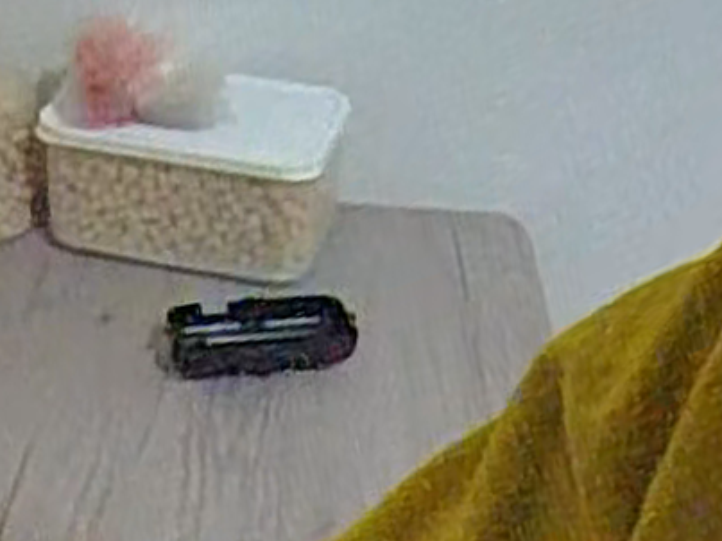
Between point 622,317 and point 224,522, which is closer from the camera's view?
point 622,317

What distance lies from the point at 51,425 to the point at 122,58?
24.8cm

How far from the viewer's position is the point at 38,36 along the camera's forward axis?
0.840m

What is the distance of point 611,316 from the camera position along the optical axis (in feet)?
0.945

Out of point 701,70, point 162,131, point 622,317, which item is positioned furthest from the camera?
point 701,70

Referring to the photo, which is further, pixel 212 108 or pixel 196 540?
pixel 212 108

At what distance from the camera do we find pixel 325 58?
918mm

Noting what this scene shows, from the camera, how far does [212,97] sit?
0.913m

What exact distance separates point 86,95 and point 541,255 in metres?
0.360

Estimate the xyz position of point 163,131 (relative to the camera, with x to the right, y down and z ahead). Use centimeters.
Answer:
(-12.2, -8.6, 85.6)

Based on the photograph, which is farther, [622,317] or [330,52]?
[330,52]

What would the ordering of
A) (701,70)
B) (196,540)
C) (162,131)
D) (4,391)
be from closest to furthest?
(196,540), (4,391), (162,131), (701,70)

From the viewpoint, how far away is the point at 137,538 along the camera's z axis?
0.683 meters

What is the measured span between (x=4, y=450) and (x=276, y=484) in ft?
0.475

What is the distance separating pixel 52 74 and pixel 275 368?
0.240 metres

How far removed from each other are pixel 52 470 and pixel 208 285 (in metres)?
0.220

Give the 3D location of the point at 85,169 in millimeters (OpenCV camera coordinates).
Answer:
(-177, -65, 880)

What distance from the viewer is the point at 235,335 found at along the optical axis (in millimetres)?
829

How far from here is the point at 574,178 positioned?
3.449 feet

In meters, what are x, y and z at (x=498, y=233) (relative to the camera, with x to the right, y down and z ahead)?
(0.101, -0.027, 1.027)

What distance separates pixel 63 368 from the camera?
0.792 metres

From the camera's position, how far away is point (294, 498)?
0.725 m

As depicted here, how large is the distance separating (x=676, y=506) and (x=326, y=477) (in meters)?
0.521
